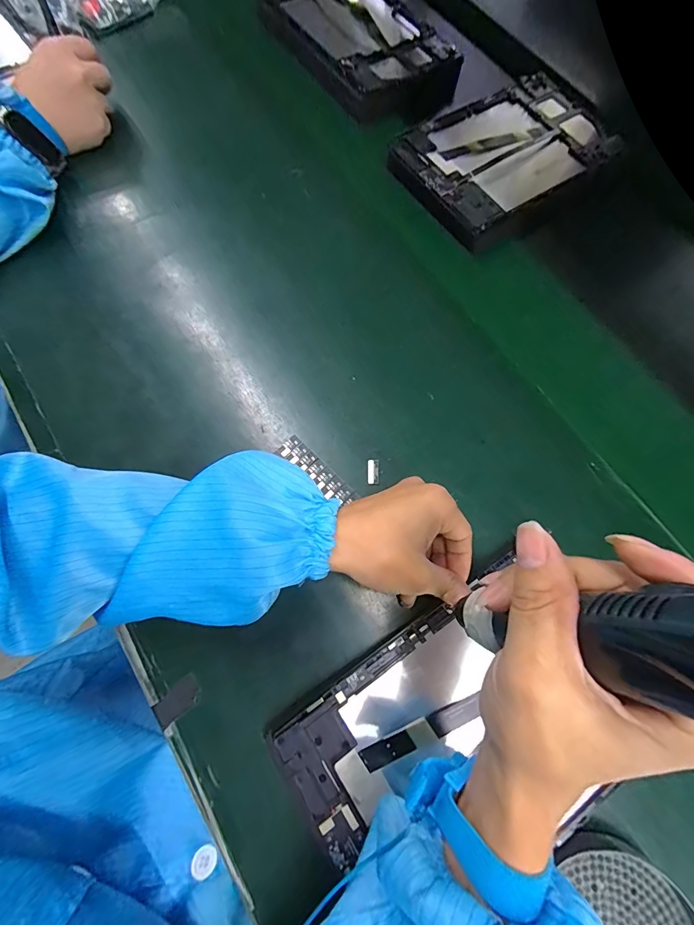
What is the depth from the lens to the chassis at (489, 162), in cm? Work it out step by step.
Edges: (429, 212), (578, 102)
True size across the line of sight ≈ 20.8 cm
Size in pixels = √((578 - 429)² + (212 - 102)²) = 185 px
Focal length ≈ 380 px
Distance from the camera = focal length × true size / size in pixels = 380 × 20.8 / 185 = 42.7 cm
